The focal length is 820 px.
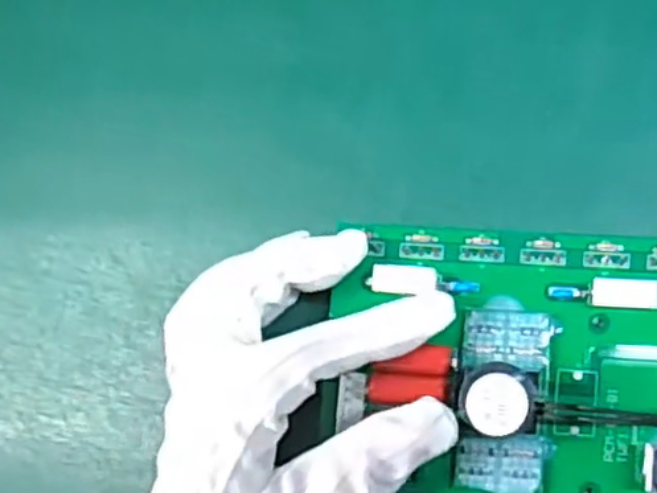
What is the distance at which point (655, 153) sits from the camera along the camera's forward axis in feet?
1.049

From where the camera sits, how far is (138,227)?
37.7 cm

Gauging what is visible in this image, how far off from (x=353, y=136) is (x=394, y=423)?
14.1 centimetres

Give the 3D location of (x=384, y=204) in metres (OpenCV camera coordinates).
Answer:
(0.026, -0.017, 0.353)

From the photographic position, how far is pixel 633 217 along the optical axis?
320 mm

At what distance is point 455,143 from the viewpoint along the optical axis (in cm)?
34.5

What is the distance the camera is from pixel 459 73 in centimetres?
34.6

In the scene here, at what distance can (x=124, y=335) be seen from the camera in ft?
1.203

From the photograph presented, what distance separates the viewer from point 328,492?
10.45 inches

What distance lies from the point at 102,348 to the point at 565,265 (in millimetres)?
201

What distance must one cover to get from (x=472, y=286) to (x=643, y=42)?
0.411ft

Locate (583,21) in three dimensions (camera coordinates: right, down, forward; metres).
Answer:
(0.106, -0.092, 0.330)

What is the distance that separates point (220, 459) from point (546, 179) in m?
0.171

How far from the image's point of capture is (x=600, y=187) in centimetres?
32.5

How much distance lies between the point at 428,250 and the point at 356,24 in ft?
0.378

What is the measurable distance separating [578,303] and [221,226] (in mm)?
159

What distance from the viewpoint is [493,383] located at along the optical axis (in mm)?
260

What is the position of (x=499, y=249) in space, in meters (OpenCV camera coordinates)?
(0.065, 0.001, 0.300)
